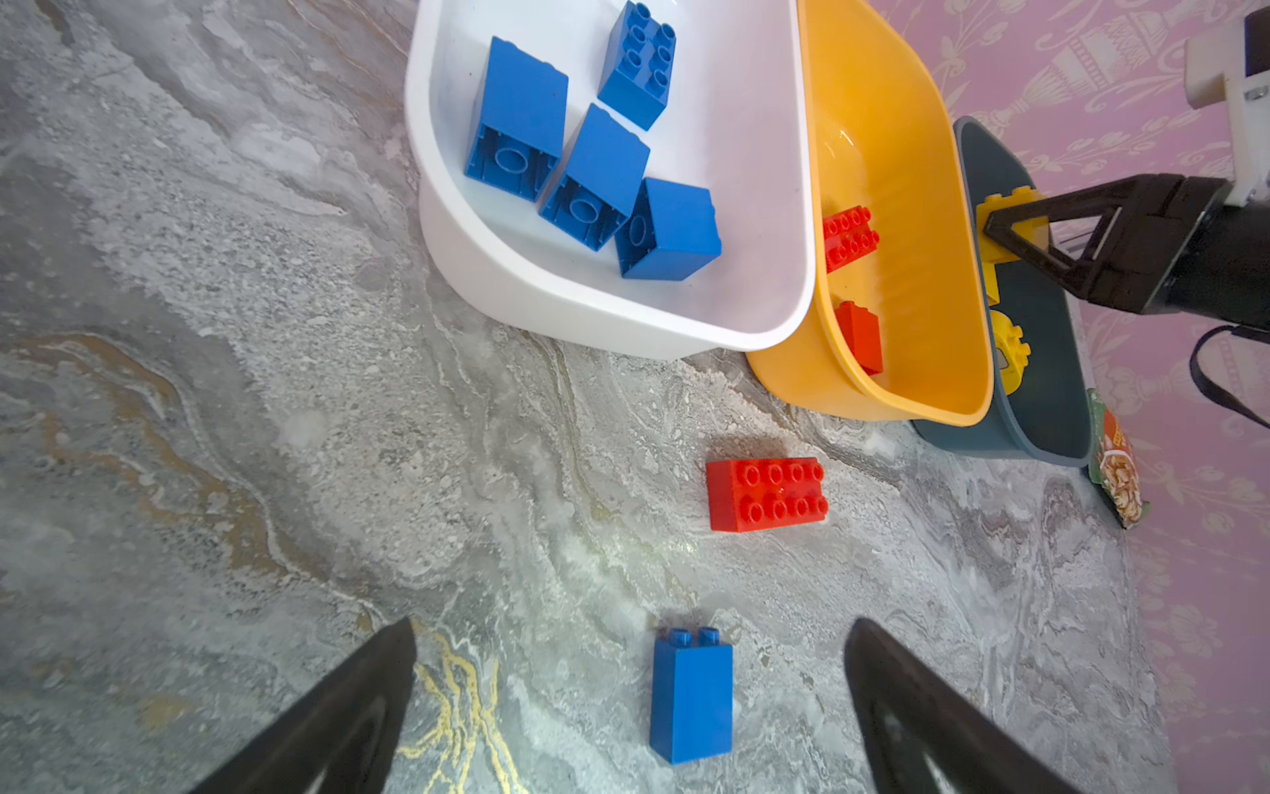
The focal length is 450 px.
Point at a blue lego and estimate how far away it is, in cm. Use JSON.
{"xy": [518, 139], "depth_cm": 16.7}
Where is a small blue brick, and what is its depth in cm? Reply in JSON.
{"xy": [641, 42], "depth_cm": 22.5}
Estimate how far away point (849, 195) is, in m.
0.344
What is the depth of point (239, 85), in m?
0.154
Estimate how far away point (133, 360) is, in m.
0.127
